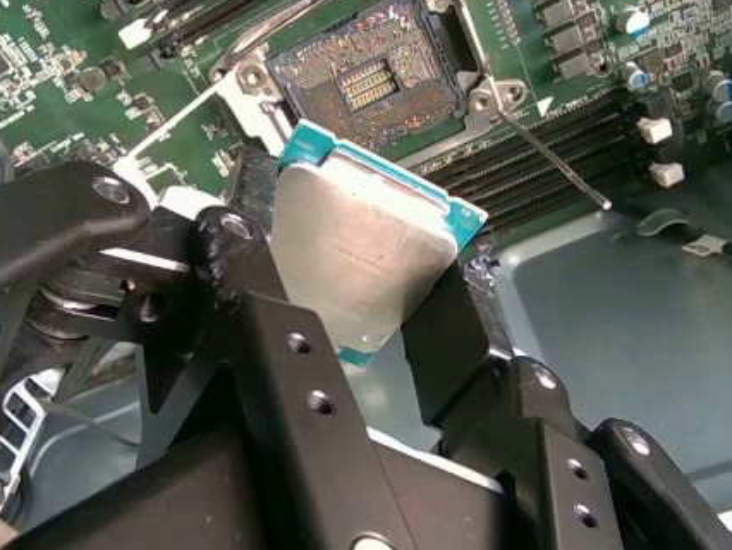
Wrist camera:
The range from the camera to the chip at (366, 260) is 0.145 metres.
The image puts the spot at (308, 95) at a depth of 0.252 metres.
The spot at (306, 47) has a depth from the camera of 0.242 metres.
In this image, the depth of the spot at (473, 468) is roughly 0.108 metres.
